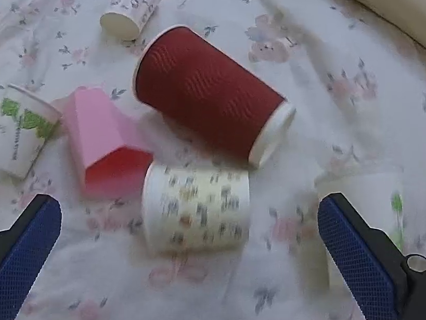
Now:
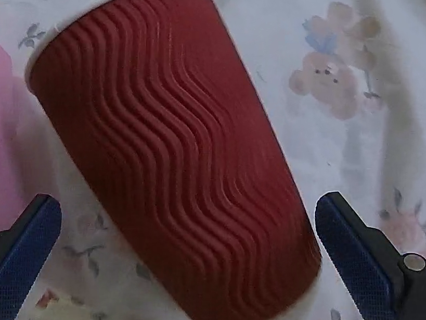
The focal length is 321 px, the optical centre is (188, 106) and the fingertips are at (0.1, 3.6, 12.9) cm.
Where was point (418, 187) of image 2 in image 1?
[338, 64]
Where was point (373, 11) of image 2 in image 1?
[277, 9]
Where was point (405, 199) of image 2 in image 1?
[334, 73]
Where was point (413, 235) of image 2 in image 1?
[350, 87]
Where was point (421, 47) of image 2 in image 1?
[309, 8]
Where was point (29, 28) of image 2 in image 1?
[112, 92]
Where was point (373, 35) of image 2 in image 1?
[281, 19]
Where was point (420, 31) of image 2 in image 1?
[306, 1]
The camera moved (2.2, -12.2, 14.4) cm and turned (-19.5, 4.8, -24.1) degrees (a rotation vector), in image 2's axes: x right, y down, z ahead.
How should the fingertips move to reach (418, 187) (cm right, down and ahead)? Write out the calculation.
Same point in image 1: (338, 64)
Lens distortion: too large to triangulate
Estimated depth ≈ 14.1 cm
Right of the camera ≈ 12.9 cm
Down from the camera ≈ 4.5 cm
Offset = (right, down, depth) - fingertips = (12.9, 4.5, 14.1) - (0.1, 3.6, 12.9) = (12.8, 0.9, 1.2) cm
Would closing now pinch that exact spot? no
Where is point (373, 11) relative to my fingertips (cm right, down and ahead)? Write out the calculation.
Same point in image 1: (277, 9)
Lens distortion: too large to triangulate
Estimated depth ≈ 18.0 cm
Right of the camera ≈ 12.2 cm
Down from the camera ≈ -6.2 cm
Offset = (right, down, depth) - fingertips = (12.2, -6.2, 18.0) - (0.1, 3.6, 12.9) = (12.1, -9.8, 5.1) cm
Would closing now pinch that exact spot? no
